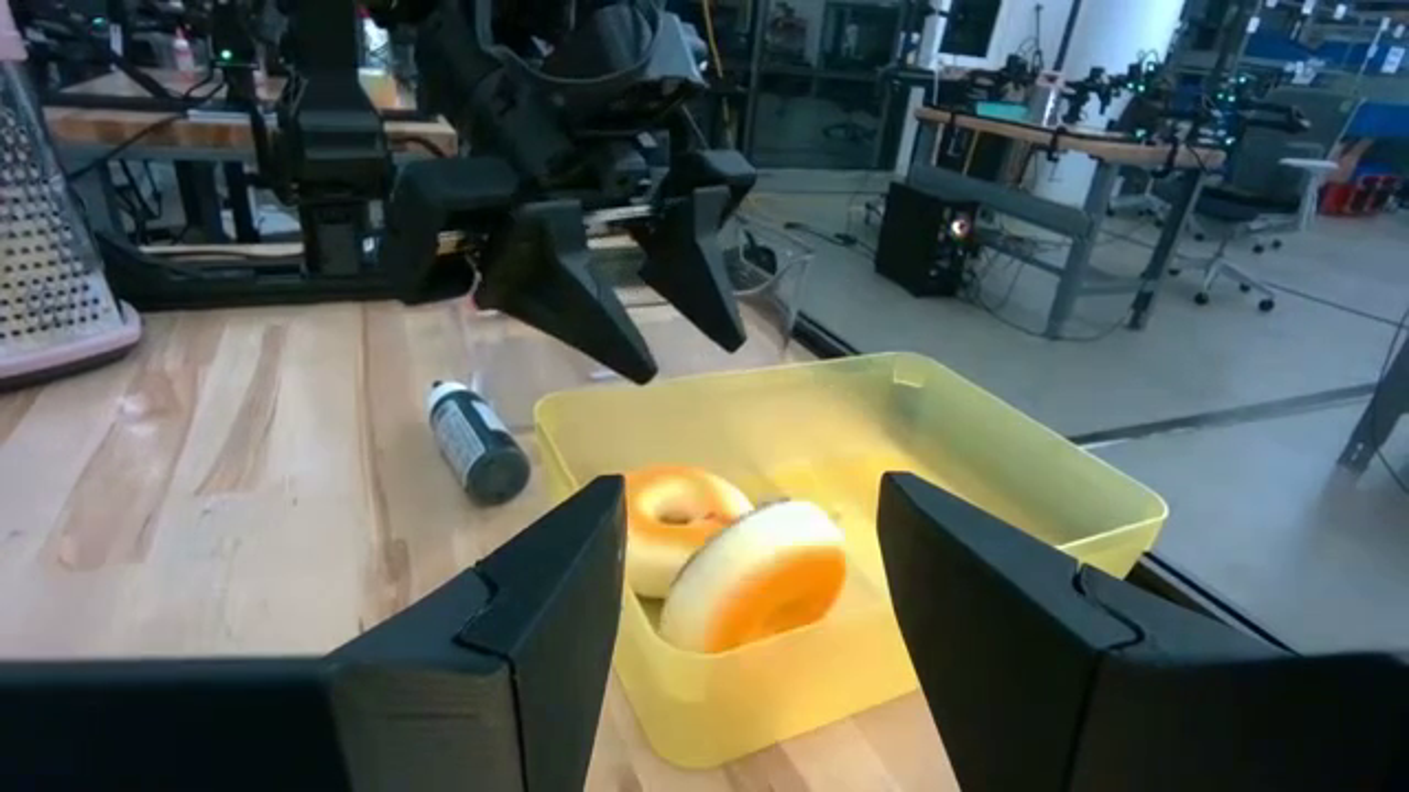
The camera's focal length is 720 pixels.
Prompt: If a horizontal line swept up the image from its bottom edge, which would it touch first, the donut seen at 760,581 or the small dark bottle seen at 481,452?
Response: The donut

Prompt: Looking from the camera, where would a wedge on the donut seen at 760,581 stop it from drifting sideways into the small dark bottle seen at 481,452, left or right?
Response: Left

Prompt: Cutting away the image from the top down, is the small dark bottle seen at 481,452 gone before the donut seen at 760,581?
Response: Yes

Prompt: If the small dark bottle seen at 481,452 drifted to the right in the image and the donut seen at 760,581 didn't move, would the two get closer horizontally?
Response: Yes

